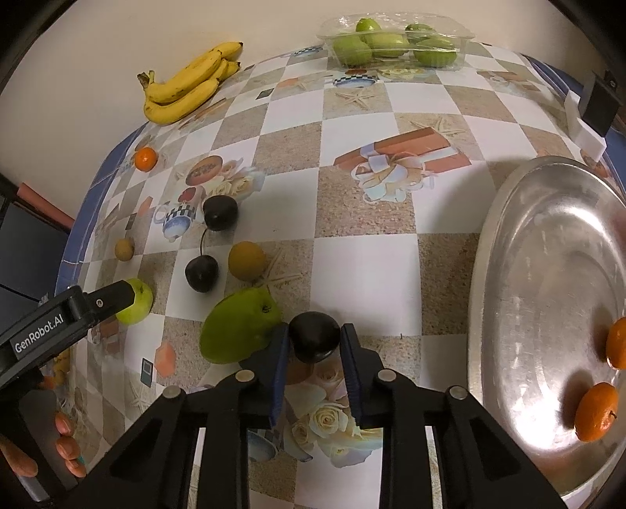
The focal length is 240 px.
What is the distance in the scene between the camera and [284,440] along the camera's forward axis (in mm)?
119

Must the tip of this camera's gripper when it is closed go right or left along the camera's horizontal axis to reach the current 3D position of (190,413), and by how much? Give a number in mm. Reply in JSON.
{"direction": "left", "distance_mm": 39}

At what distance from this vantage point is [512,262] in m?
0.109

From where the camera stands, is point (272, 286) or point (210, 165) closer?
point (272, 286)

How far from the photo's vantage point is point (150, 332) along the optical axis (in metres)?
0.179

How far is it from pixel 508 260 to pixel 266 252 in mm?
161

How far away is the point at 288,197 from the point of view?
0.175 m

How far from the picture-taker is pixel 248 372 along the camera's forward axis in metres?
0.075

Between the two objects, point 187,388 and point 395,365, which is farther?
point 187,388

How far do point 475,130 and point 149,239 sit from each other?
34.1 centimetres

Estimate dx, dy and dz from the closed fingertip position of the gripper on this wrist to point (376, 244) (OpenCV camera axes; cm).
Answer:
(3.8, -5.1, 1.3)

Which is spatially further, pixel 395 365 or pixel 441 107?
pixel 441 107

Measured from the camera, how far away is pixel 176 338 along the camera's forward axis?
168mm

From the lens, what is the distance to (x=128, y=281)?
166mm

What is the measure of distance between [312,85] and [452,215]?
22.1 centimetres

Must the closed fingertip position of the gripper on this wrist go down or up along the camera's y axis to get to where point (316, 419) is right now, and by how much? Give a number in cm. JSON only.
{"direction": "down", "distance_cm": 5.0}

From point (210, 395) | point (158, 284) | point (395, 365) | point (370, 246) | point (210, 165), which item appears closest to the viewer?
point (210, 395)

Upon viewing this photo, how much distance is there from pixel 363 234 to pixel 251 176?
11.4 cm

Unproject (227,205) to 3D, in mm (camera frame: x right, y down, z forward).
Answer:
(-64, -48, 169)

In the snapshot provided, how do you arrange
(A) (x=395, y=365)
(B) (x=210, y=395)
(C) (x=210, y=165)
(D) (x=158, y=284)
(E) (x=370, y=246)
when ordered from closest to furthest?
(B) (x=210, y=395), (A) (x=395, y=365), (E) (x=370, y=246), (D) (x=158, y=284), (C) (x=210, y=165)

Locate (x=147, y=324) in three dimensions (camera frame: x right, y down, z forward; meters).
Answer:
(-0.155, 0.052, 0.184)

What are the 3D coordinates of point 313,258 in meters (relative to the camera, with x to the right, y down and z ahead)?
(0.001, -0.007, 0.153)

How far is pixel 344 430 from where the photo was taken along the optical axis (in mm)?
113

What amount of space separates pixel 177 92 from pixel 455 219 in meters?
0.434

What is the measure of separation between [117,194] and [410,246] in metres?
0.452

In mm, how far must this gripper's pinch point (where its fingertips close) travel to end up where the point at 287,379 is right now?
33

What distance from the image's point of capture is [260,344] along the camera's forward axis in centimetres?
12.6
